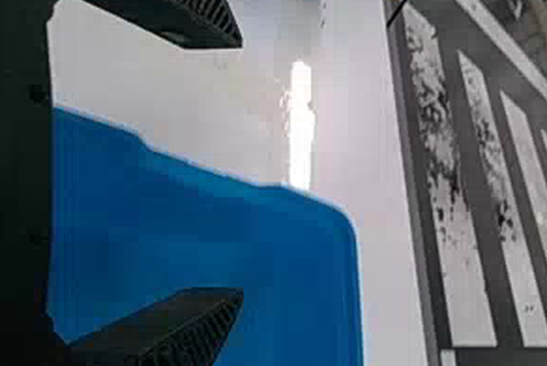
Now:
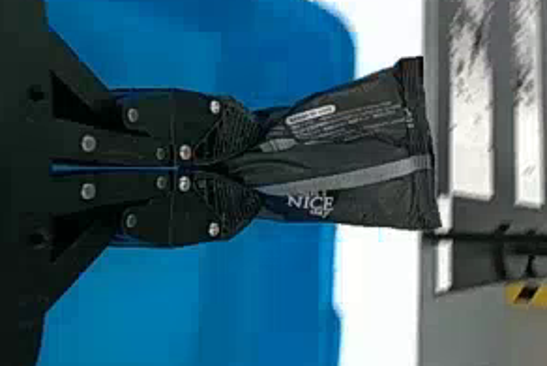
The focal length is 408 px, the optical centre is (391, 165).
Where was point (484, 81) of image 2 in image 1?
[466, 224]
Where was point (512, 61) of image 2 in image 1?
[492, 196]
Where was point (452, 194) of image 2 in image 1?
[454, 347]
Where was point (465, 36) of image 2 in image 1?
[442, 184]
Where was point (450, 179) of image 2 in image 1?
[450, 332]
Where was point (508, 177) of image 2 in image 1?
[509, 318]
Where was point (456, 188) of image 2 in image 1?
[457, 340]
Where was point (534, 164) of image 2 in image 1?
[533, 299]
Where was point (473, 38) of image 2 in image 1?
[449, 185]
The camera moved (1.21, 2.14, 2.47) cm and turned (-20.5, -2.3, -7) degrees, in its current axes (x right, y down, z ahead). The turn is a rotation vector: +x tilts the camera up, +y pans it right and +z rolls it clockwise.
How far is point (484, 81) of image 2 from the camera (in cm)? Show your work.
Same point in image 1: (466, 224)
Lens distortion: small
Corrected for the turn = (466, 224) rotated by (20.5, 2.3, 7) degrees = (485, 87)
Parallax in y = 87 - 81 = 6 px, too small to triangulate
Depth by eye: about 223.1 cm
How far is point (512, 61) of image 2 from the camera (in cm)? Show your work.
Same point in image 1: (492, 196)
Lens distortion: small
Corrected for the turn = (492, 196) rotated by (20.5, 2.3, 7) degrees = (518, 61)
Parallax in x = 518 - 512 = 6 px, too small to triangulate
Depth by eye: about 252.0 cm
